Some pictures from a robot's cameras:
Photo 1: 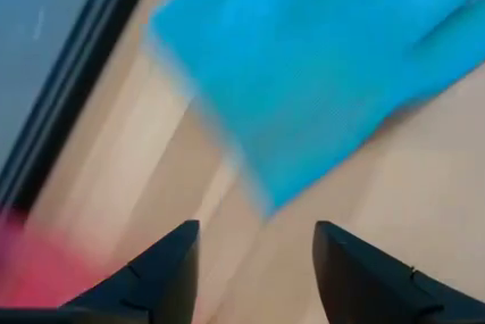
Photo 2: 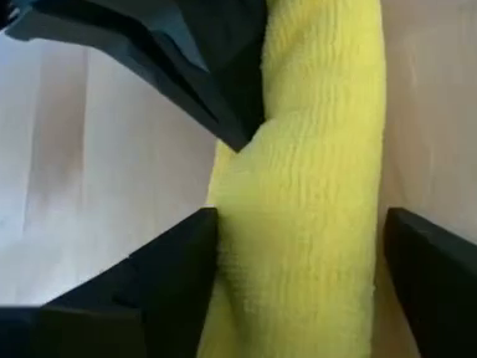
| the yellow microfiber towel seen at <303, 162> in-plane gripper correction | Right 0.0 in, up 0.8 in. |
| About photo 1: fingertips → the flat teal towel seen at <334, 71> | 6.1 in. |
